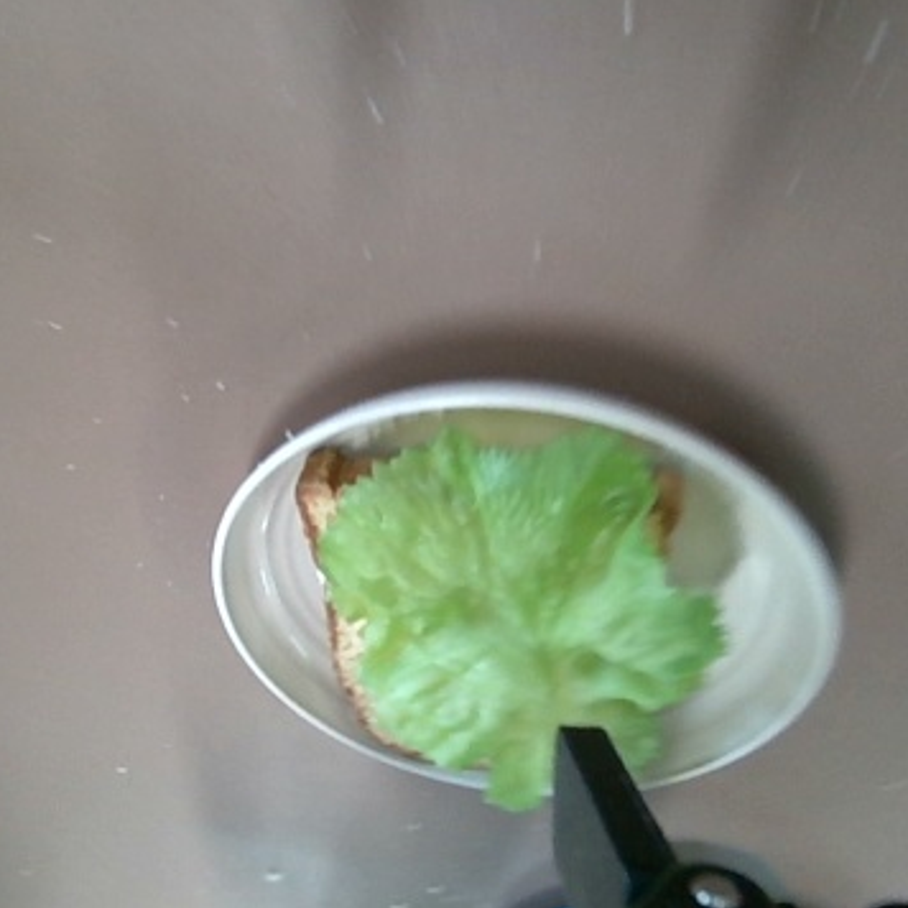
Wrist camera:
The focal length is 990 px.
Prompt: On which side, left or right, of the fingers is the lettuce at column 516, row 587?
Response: right

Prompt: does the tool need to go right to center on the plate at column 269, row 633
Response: no

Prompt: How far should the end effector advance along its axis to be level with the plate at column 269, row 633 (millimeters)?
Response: 184 millimetres

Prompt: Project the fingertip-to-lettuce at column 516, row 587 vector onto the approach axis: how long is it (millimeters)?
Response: 106 millimetres

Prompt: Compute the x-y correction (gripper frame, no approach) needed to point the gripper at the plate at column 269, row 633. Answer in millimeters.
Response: 14 millimetres to the left, then 50 millimetres down

